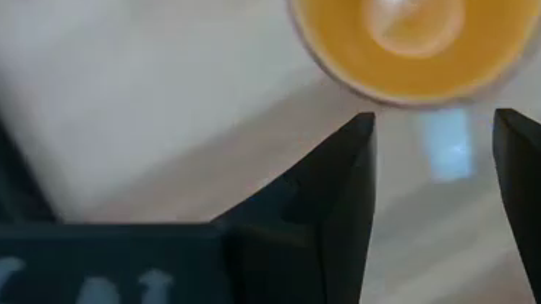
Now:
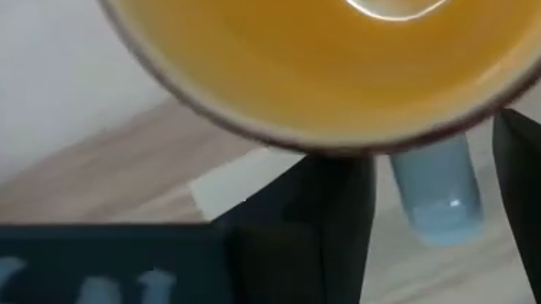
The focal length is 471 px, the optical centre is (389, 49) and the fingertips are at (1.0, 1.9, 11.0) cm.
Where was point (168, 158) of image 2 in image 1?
[259, 159]
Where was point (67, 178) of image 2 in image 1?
[172, 183]
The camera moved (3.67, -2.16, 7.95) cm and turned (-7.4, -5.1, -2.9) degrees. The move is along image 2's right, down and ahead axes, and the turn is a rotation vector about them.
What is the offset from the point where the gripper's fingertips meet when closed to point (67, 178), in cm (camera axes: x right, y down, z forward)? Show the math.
Same point in image 1: (172, 183)
Lens distortion: small
With the camera's turn undone = (172, 183) rotated by (7.4, 5.1, 2.9) degrees = (221, 106)
Disparity in x = 221 − 67 = 154 px
Pixels from centre = 221 − 389 = -168 px
Depth = (focal length × move right − pixels from centre × move ahead) / disparity = (471 × 3.67 − (-168) × 7.95) / 154 = (1728.57 − (-1335.6)) / 154 = 3064.17 / 154 = 19.9 cm
Right of the camera ≈ -13.8 cm
Down from the camera ≈ 5.5 cm
From the fingertips = (right, down, depth) − fingertips = (-13.8, 5.5, 19.9) − (1.0, 1.9, 11.0) = (-14.8, 3.6, 8.9) cm
Between the fingers? no
